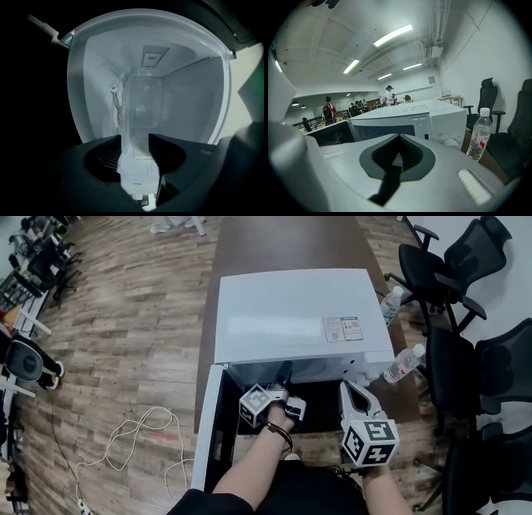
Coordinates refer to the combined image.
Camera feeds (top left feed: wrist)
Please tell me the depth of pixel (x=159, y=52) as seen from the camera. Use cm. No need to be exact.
around 11 centimeters
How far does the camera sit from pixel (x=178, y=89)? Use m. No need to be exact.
around 0.18 meters
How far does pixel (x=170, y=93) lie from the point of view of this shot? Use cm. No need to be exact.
around 23 centimeters
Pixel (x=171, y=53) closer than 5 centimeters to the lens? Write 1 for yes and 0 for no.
0
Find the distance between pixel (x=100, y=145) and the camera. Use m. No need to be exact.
around 0.05 meters
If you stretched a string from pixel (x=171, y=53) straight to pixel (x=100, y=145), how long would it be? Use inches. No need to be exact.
around 8 inches
